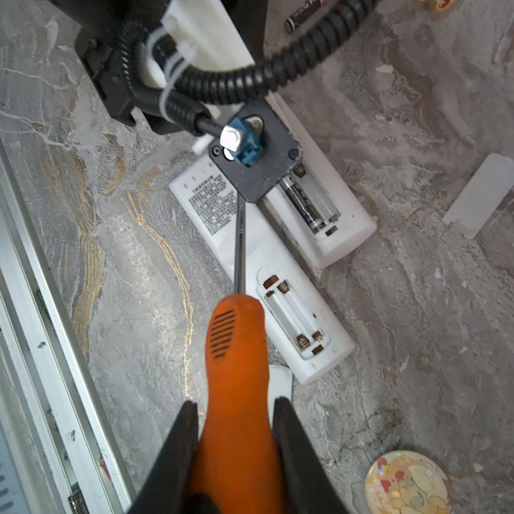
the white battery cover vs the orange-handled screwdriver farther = the white battery cover
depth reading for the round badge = 8 inches
